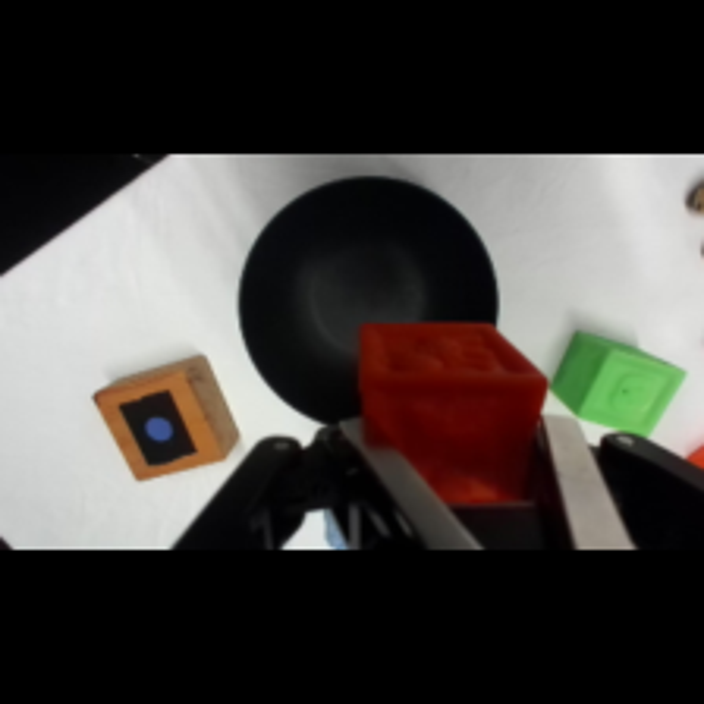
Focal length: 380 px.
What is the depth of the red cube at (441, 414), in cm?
10.8
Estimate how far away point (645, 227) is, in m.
0.286
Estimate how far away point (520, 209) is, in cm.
28.7
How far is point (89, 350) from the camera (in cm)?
34.2
